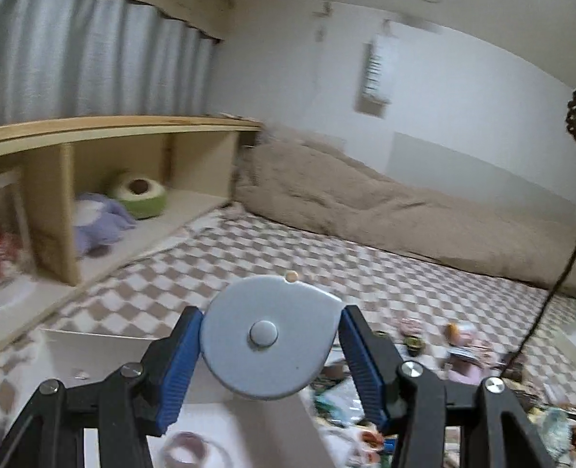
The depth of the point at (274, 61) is 46 in.
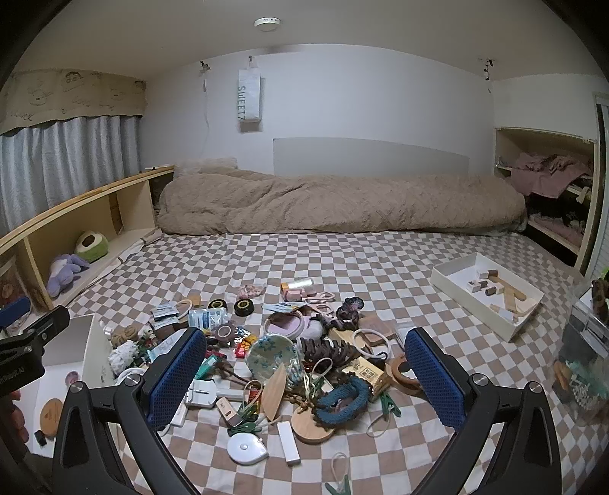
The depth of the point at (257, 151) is 45 in.
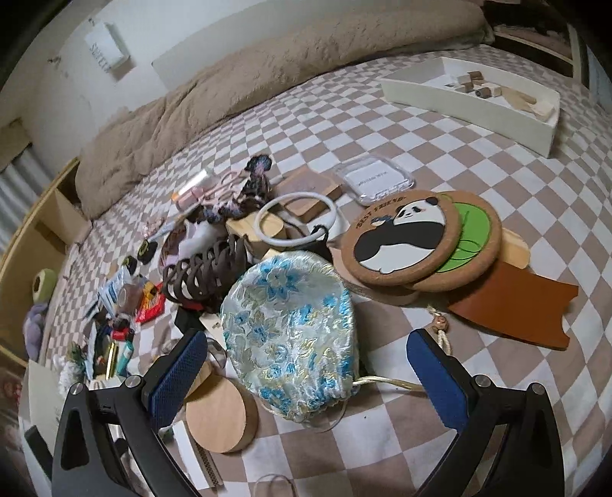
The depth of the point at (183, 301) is 8 in.
